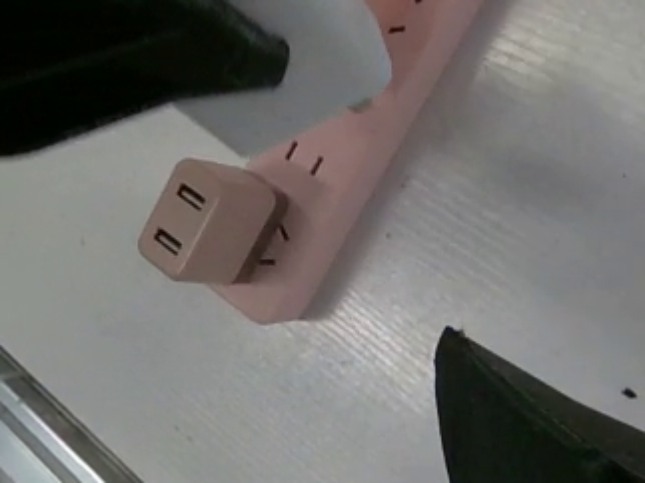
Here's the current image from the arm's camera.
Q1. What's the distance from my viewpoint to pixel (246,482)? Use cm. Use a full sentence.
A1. Along the camera's viewing axis, pixel (246,482) is 33.5cm out.

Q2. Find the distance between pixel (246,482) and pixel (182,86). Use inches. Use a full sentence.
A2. The Euclidean distance from pixel (246,482) to pixel (182,86) measures 8.0in.

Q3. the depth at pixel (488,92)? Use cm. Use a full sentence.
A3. The distance between the lens and pixel (488,92) is 30.0cm.

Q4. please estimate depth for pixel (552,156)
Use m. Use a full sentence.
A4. The camera is separated from pixel (552,156) by 0.289m.

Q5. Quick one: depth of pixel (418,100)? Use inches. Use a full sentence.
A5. In this image, the depth of pixel (418,100) is roughly 11.7in.

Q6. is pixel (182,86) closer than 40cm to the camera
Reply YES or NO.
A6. YES

